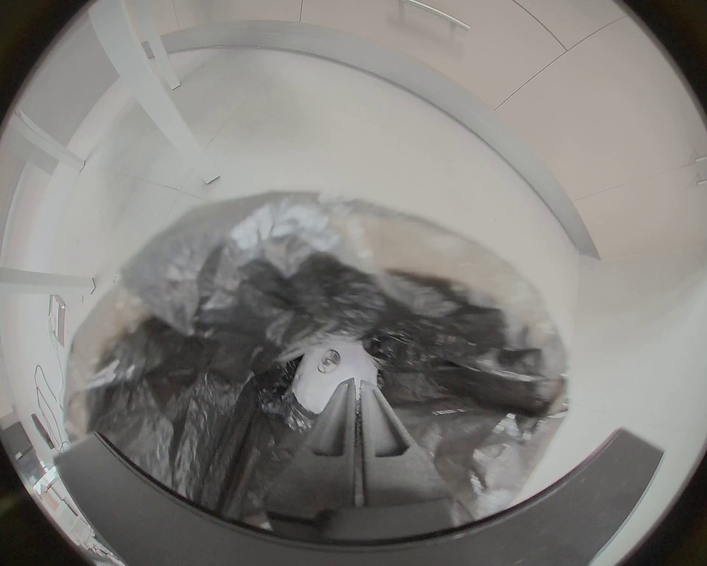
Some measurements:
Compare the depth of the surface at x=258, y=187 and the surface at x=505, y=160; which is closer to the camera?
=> surface at x=258, y=187
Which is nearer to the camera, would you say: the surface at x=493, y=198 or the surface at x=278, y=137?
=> surface at x=278, y=137
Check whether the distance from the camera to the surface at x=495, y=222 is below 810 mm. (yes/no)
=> Yes
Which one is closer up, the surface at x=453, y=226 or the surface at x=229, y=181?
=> surface at x=229, y=181
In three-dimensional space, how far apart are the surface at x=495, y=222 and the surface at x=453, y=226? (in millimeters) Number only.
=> 145
